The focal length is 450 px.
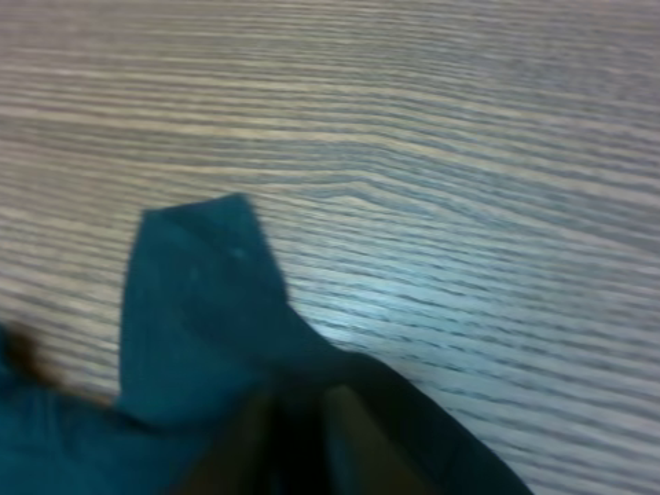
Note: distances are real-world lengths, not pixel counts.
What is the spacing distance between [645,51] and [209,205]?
0.503 feet

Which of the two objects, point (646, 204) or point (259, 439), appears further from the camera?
point (646, 204)

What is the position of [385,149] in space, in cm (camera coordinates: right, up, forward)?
(1.8, 3.3, 15.0)

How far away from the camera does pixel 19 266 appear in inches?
5.79

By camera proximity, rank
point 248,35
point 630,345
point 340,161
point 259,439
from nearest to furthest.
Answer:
point 259,439 → point 630,345 → point 340,161 → point 248,35

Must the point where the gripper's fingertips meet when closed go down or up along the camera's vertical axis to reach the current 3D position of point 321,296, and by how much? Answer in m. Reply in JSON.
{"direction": "up", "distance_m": 0.020}

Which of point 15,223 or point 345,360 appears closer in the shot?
point 345,360

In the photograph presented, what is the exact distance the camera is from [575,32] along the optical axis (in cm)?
15.9

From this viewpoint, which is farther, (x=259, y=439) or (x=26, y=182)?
(x=26, y=182)

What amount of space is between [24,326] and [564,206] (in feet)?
0.57

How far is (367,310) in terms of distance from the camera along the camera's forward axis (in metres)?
0.13

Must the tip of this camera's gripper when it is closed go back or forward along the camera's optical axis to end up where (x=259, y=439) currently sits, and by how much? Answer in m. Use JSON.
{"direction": "back", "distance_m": 0.023}

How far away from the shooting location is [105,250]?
0.479 feet

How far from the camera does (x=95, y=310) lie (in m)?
0.14

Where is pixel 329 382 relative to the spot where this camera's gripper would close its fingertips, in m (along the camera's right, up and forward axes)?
(0.007, -0.003, 0.028)

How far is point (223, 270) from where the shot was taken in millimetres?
138

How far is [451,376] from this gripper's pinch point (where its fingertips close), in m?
0.05

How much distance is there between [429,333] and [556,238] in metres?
0.05

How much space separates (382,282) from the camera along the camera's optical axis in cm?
13.5

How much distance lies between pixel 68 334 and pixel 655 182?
187 mm

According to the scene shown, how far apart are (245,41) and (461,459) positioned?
0.526 ft

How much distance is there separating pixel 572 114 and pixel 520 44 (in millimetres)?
32

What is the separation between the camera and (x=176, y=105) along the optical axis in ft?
0.54

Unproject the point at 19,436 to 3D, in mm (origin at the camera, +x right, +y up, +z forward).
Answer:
(-91, -56, 124)

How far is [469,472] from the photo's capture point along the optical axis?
0.380 feet

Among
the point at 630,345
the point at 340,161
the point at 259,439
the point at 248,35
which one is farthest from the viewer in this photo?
the point at 248,35

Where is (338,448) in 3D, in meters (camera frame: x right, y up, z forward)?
(0.001, -0.031, 0.068)
